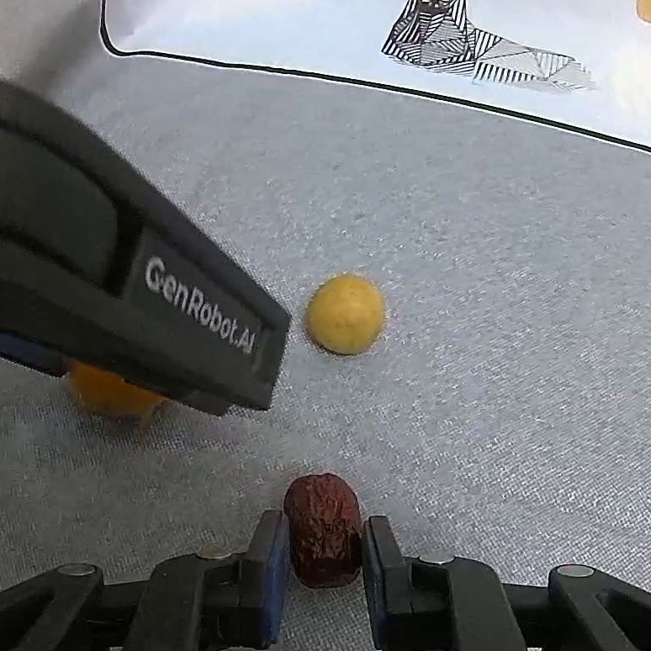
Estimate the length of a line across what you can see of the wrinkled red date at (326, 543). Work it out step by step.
Real size ≈ 2.7 cm
Edge pixels: (316, 474), (333, 586)
Apparent size = √((333 − 316)² + (586 − 474)²) = 113 px
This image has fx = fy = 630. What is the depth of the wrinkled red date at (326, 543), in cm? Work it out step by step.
Distance = focal length × real size / apparent size = 630 × 2.7 / 113 = 15.1 cm
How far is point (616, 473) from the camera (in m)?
0.189
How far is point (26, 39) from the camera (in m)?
0.257
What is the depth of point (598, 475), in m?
0.189
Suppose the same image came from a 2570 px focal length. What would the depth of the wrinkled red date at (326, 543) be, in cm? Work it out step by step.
Distance = focal length × real size / apparent size = 2570 × 2.7 / 113 = 61.4 cm
